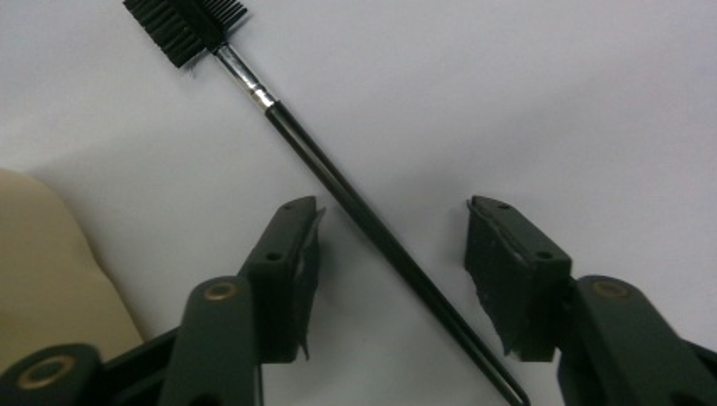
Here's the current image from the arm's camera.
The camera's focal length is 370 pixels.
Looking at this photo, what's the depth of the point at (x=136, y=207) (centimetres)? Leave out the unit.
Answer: 10.5
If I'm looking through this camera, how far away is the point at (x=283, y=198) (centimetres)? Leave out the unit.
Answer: 10.6
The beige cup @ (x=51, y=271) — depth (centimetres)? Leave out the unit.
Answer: 8.2
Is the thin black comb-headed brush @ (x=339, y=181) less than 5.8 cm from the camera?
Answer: no
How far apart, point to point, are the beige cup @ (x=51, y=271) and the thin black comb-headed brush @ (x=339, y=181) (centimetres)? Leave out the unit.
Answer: 7.1
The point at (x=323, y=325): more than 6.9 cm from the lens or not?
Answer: yes
